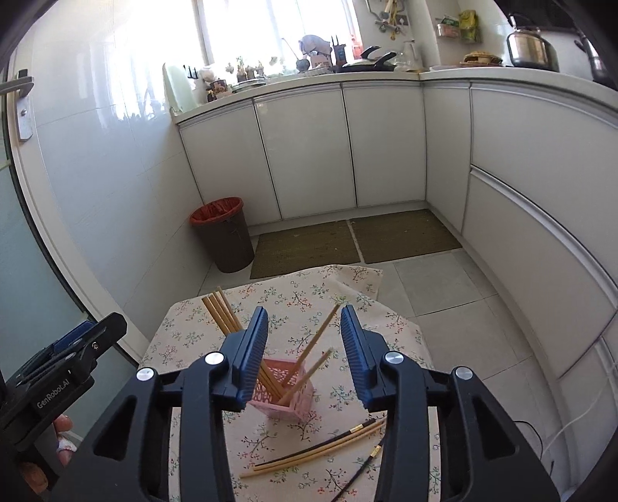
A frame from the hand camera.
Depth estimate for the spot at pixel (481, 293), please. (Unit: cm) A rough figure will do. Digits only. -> 72
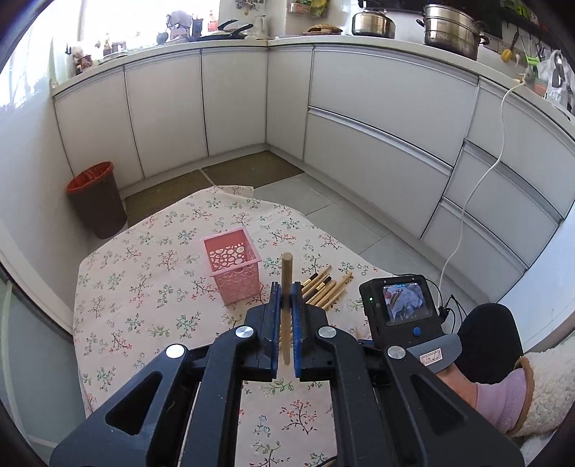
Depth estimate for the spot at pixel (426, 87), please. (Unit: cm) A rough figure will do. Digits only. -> 49
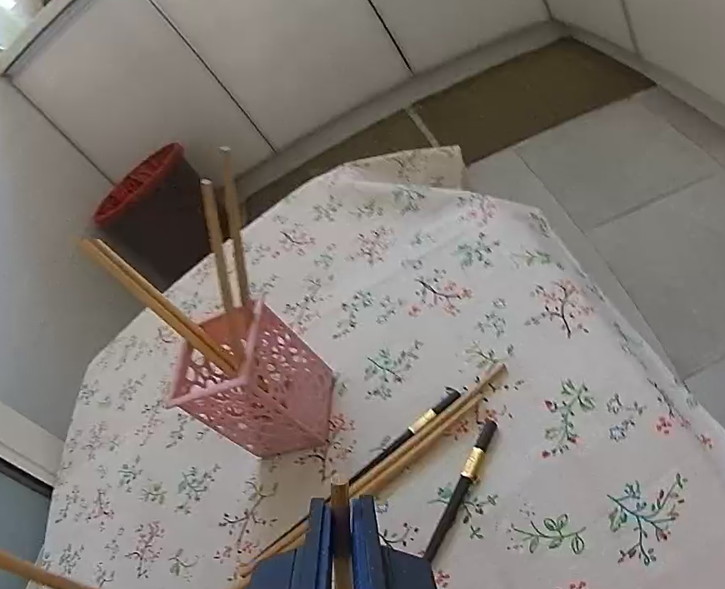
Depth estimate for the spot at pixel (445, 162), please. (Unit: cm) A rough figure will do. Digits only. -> 66
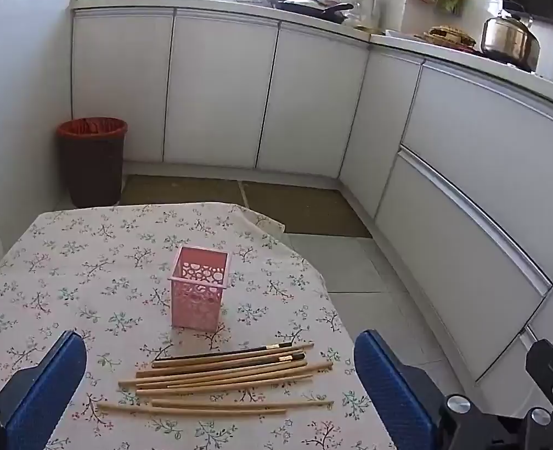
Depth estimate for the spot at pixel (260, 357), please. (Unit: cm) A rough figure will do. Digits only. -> 46
